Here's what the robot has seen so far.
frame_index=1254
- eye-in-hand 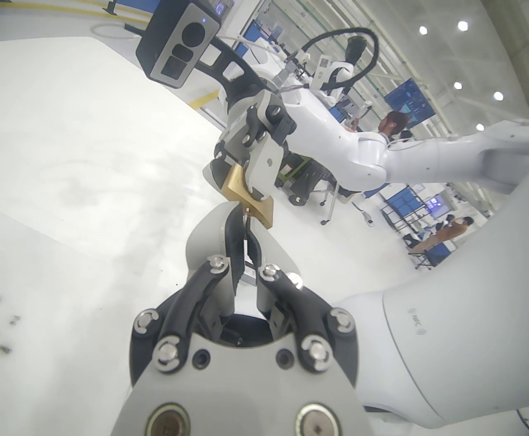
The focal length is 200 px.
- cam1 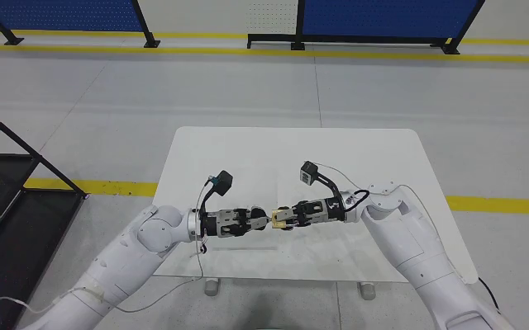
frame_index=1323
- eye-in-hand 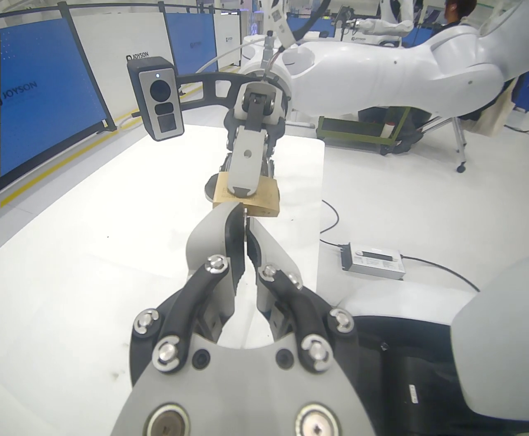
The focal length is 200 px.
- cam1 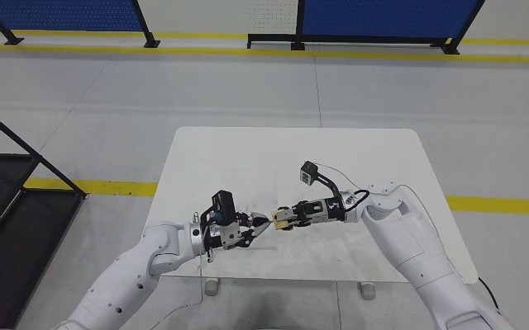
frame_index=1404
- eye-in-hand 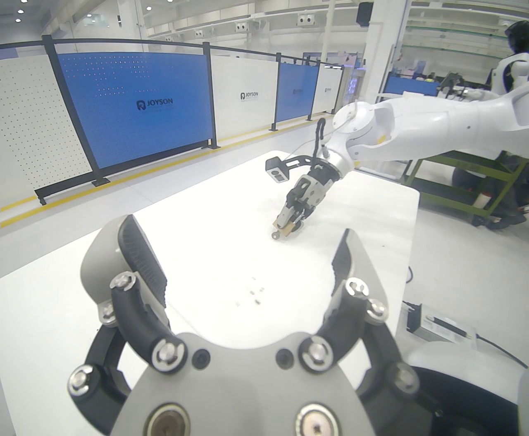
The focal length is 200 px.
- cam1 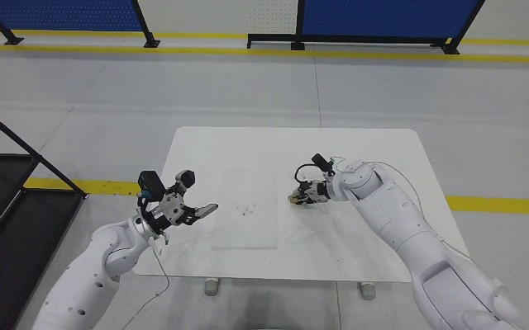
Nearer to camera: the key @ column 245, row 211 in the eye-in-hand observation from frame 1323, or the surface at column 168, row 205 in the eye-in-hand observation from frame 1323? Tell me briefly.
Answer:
The key @ column 245, row 211 in the eye-in-hand observation from frame 1323 sits closer.
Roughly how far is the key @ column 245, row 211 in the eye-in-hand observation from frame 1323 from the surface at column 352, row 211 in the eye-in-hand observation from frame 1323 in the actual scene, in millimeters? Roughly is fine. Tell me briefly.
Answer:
Around 1362 millimeters, point to point.
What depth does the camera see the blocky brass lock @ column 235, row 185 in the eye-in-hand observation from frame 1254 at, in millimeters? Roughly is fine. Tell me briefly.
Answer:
130 millimeters, roughly.
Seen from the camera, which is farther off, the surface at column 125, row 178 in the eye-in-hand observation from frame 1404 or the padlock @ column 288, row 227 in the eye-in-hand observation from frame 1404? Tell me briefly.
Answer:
I think the surface at column 125, row 178 in the eye-in-hand observation from frame 1404.
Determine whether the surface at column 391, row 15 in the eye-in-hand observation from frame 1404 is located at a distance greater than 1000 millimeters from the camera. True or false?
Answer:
true
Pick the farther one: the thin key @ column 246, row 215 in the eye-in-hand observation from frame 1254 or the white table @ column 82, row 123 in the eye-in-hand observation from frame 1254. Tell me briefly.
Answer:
The white table is further away.
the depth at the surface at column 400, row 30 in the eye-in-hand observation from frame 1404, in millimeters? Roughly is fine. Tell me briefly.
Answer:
Roughly 3423 millimeters from the viewpoint.
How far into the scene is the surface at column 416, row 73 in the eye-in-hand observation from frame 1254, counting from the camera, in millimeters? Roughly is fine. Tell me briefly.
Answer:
It's roughly 3896 millimeters from the lens.
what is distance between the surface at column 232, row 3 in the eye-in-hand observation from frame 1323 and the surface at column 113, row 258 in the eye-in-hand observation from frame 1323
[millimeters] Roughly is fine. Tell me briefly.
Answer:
About 5484 millimeters.
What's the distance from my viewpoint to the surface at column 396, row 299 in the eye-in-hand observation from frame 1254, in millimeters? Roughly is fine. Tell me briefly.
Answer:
It's 314 millimeters away.
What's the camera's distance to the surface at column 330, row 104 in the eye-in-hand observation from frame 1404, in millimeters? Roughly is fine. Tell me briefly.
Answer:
It's roughly 4745 millimeters from the lens.
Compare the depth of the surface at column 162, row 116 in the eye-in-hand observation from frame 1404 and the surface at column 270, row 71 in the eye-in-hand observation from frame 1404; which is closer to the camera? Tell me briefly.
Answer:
Pretty sure it's the surface at column 162, row 116 in the eye-in-hand observation from frame 1404.
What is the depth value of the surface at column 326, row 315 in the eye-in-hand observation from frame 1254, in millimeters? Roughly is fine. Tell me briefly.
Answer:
I'd estimate 75 millimeters.
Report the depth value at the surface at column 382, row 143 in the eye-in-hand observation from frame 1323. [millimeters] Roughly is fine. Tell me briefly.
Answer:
I'd estimate 1862 millimeters.
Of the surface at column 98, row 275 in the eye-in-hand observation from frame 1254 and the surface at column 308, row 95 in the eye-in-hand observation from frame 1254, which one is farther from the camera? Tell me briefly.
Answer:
The surface at column 308, row 95 in the eye-in-hand observation from frame 1254, by depth.
